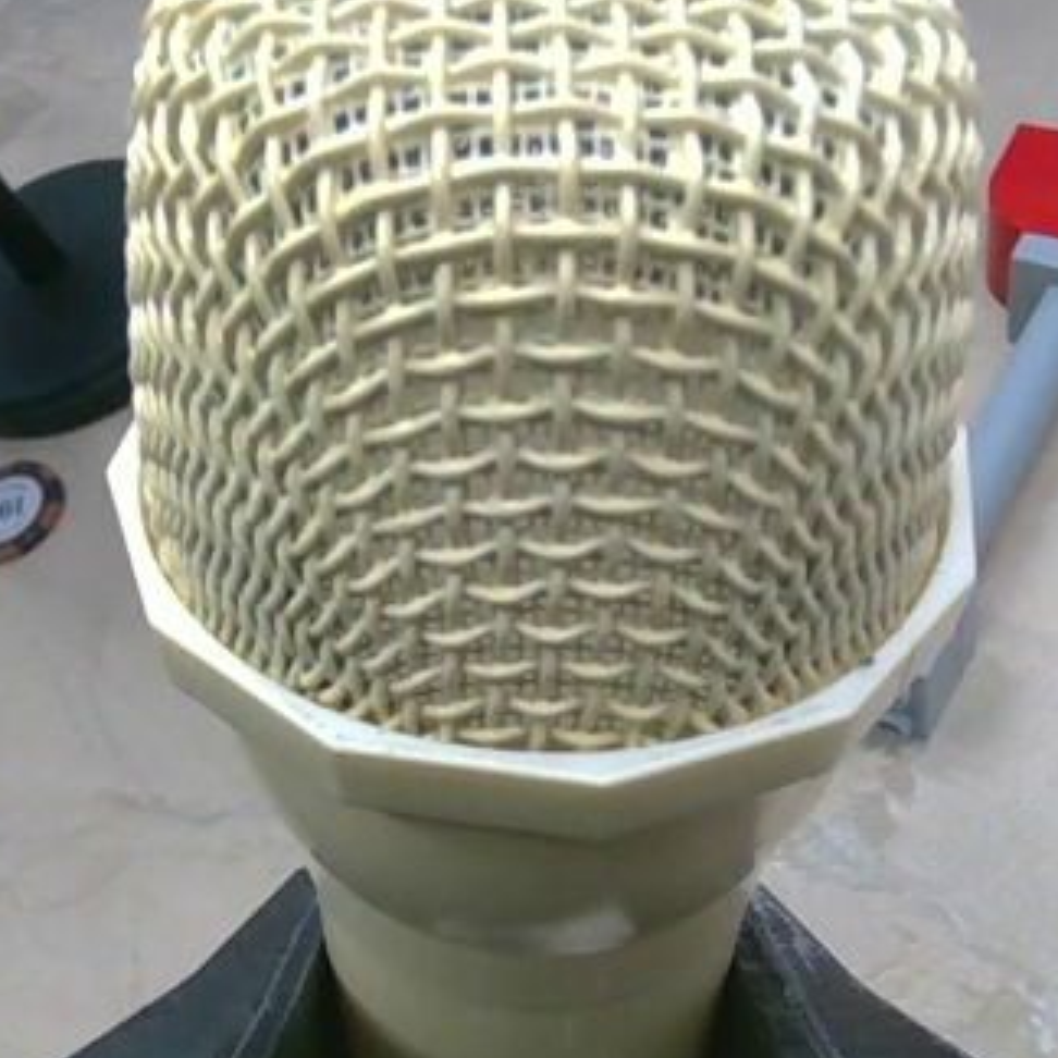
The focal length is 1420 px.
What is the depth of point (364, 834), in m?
0.081
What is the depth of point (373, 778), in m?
0.076
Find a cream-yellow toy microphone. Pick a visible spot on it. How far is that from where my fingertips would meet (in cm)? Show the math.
Where the fingertips would meet: pixel (527, 979), depth: about 14.8 cm
Cream-yellow toy microphone: pixel (553, 168), depth: about 6.3 cm
Ahead = object depth - fingertip depth = 6.3 - 14.8 = -8.5 cm
Right of the fingertips: about 0.2 cm
Down from the fingertips: about -5.1 cm
Straight-line distance = sqrt(ahead^2 + right^2 + down^2) = sqrt((-8.5)^2 + 0.2^2 + (-5.1)^2) = 9.9 cm
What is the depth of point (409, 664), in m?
0.073
